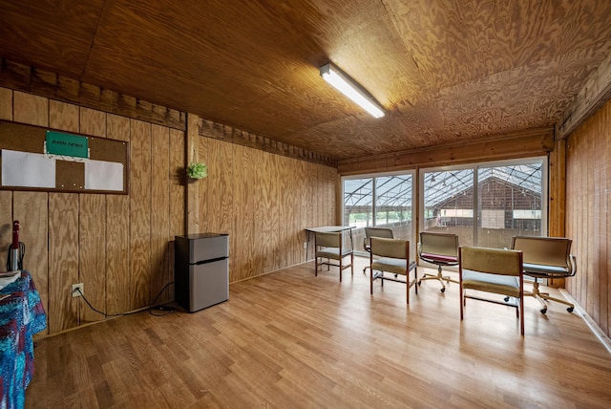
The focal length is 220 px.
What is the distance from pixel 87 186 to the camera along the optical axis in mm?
2293

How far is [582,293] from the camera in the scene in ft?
8.60

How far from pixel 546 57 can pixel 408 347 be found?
2668 mm

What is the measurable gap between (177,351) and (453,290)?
360 centimetres

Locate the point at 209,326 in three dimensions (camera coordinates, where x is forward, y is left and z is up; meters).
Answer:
(2.33, 1.00, -1.27)

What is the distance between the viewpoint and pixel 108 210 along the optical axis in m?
2.42

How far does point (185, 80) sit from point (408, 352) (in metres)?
3.27

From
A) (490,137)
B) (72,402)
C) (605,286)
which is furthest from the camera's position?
(490,137)

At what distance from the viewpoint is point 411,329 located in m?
2.26

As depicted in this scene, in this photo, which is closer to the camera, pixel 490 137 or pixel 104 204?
pixel 104 204

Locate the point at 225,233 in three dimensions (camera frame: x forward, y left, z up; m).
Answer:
(3.15, 1.13, -0.41)

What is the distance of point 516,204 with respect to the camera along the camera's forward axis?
3.81 metres

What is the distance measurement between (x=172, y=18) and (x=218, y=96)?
1.05 metres

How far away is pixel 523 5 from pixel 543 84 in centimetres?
136

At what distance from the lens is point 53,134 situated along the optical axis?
2123mm

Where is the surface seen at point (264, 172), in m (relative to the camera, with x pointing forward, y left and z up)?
(4.07, 0.74, 0.58)

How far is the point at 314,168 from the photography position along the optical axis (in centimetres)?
517

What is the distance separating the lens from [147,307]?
2684mm

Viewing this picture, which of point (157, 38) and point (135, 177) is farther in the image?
point (135, 177)

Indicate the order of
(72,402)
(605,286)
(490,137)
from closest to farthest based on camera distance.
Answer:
(72,402) < (605,286) < (490,137)

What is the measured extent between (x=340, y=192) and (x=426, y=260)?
117 inches

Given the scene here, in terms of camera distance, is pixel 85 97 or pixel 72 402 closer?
pixel 72 402

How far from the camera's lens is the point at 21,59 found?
1.90 m
